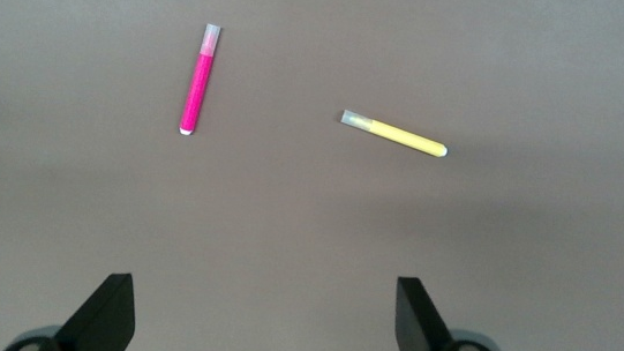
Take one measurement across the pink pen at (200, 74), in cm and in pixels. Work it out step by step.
Real size ~ 13.2 cm
Edges: (185, 134), (214, 25)
Apparent size = sqrt((214 - 185)**2 + (134 - 25)**2) = 113 px
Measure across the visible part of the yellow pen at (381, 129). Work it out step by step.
Real size ~ 13.2 cm
Edges: (343, 115), (446, 153)
Apparent size = sqrt((446 - 343)**2 + (153 - 115)**2) = 110 px
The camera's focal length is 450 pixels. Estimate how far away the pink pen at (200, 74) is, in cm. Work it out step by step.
Depth = focal length * real size / apparent size = 450 * 13.2 / 113 = 52.6 cm
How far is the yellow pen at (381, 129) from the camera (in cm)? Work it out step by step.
Depth = focal length * real size / apparent size = 450 * 13.2 / 110 = 54.0 cm
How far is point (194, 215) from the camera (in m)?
0.559
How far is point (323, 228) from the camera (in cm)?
56.2
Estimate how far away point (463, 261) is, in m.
0.569
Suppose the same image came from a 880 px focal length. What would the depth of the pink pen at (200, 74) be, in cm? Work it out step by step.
Depth = focal length * real size / apparent size = 880 * 13.2 / 113 = 102.8 cm
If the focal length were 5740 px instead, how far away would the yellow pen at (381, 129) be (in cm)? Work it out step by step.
Depth = focal length * real size / apparent size = 5740 * 13.2 / 110 = 688.8 cm
